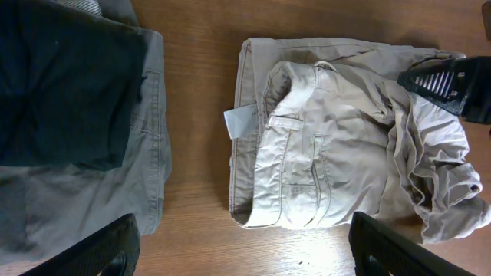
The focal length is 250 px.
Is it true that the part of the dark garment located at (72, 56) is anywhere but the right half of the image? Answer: yes
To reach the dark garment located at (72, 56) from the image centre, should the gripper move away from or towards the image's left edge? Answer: towards
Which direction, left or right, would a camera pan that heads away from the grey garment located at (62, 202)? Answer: right
